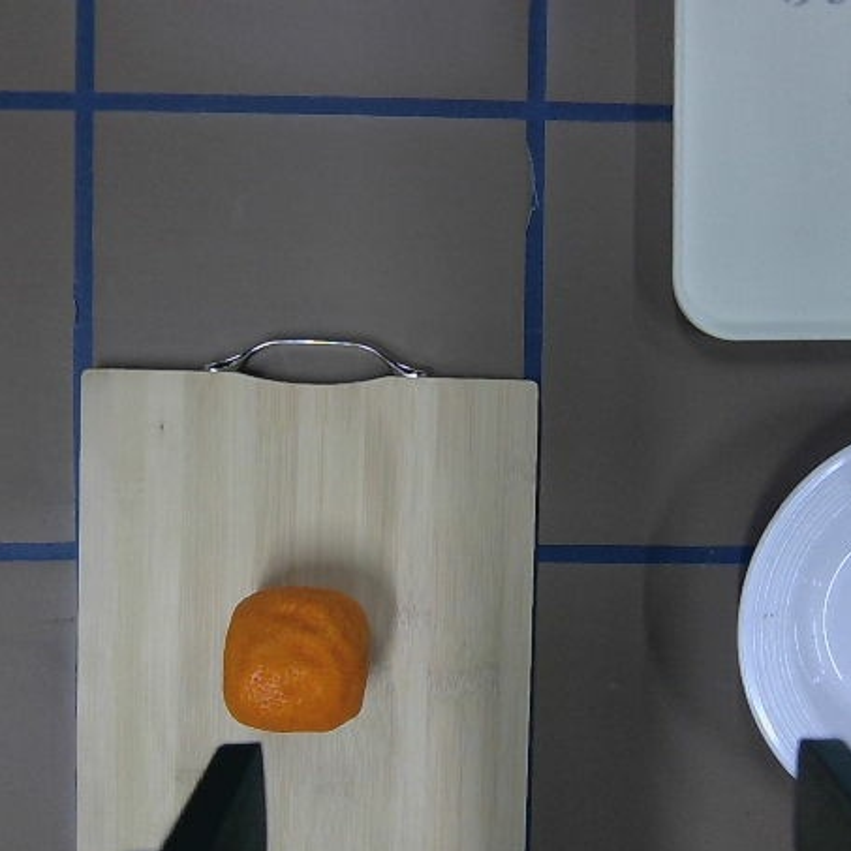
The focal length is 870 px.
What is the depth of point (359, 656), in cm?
41.6
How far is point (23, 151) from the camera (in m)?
0.47
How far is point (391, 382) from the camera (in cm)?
46.6
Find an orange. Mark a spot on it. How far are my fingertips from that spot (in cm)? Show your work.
Where the fingertips would meet: at (521, 766), depth ~ 16.0 cm
Orange: at (299, 660), depth ~ 40.1 cm
Forward = object depth - fingertip depth = 40.1 - 16.0 = 24.1 cm
Right of the fingertips ~ -8.3 cm
Down from the fingertips ~ 3.7 cm
Total distance = sqrt(forward**2 + right**2 + down**2) = sqrt(24.1**2 + (-8.3)**2 + 3.7**2) = 25.8 cm
